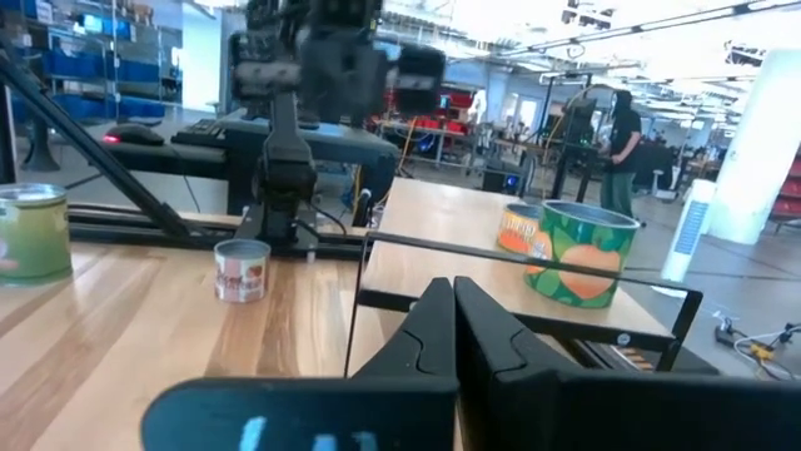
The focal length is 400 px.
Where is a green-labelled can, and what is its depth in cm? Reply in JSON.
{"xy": [34, 231], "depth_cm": 43.1}
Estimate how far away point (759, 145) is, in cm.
416.7
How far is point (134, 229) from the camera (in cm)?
59.3
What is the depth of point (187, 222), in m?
0.619
